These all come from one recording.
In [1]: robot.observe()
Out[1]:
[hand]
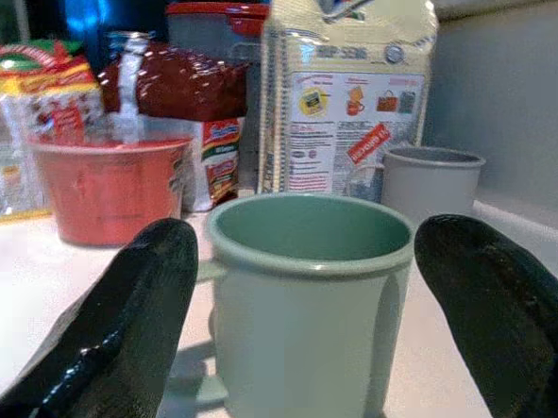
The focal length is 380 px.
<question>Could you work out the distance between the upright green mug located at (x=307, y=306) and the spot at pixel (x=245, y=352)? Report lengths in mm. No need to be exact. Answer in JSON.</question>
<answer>{"result_mm": 38}</answer>
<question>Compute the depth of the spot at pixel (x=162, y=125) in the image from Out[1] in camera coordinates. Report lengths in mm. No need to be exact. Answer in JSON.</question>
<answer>{"result_mm": 394}</answer>
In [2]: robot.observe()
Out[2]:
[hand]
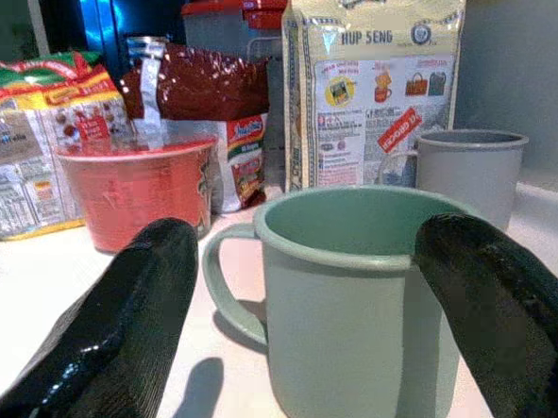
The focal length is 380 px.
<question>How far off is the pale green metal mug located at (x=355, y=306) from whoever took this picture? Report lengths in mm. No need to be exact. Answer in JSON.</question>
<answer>{"result_mm": 117}</answer>
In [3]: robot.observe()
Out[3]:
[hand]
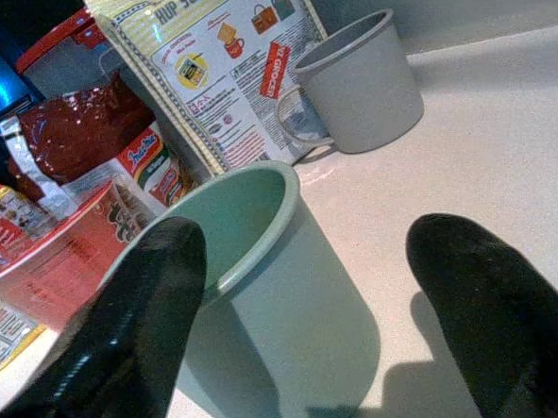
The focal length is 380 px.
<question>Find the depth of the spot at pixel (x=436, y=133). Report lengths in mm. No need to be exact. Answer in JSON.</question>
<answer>{"result_mm": 268}</answer>
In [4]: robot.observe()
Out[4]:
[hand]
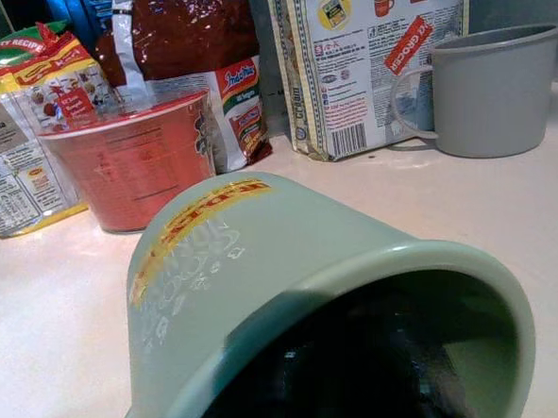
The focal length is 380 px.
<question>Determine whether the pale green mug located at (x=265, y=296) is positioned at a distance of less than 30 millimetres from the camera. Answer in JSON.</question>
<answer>{"result": false}</answer>
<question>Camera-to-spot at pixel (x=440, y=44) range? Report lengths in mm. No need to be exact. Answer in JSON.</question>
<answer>{"result_mm": 307}</answer>
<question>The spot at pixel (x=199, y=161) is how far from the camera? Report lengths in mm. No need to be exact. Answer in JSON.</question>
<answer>{"result_mm": 299}</answer>
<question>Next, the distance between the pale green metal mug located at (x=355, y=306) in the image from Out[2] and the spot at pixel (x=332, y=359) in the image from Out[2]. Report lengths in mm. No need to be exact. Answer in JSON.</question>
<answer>{"result_mm": 25}</answer>
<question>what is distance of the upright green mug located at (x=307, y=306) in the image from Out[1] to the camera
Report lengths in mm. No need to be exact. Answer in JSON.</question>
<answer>{"result_mm": 129}</answer>
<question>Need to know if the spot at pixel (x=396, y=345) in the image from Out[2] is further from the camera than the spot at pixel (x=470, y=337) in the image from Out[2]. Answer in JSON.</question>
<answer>{"result": true}</answer>
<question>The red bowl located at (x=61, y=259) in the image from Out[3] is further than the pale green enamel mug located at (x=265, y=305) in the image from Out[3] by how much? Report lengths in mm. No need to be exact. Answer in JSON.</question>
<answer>{"result_mm": 166}</answer>
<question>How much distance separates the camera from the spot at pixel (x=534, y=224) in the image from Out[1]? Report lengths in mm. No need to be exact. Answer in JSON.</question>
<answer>{"result_mm": 310}</answer>
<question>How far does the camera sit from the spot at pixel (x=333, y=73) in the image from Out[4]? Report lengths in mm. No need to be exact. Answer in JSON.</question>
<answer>{"result_mm": 304}</answer>
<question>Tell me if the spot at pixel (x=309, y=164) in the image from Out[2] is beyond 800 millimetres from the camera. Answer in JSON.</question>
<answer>{"result": false}</answer>
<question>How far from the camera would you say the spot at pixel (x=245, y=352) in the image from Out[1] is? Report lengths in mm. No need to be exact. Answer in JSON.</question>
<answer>{"result_mm": 149}</answer>
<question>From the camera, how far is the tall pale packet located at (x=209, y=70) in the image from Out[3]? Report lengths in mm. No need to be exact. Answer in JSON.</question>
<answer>{"result_mm": 305}</answer>
